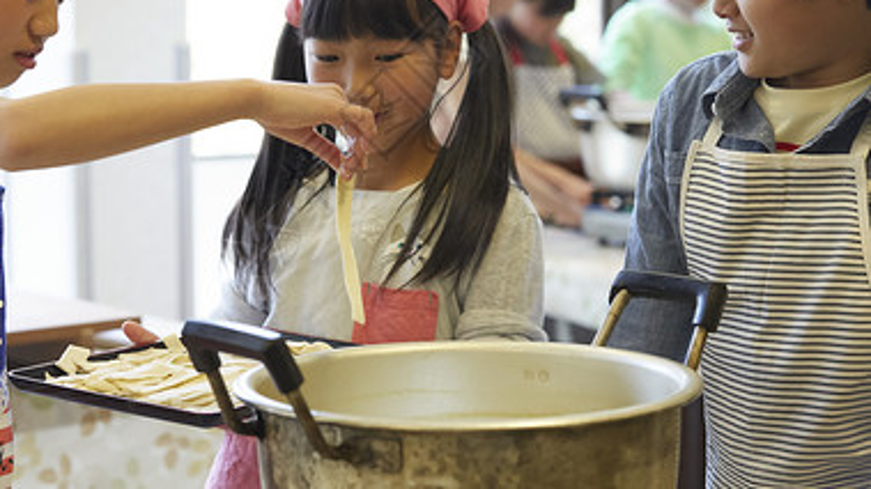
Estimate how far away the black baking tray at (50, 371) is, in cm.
106.5
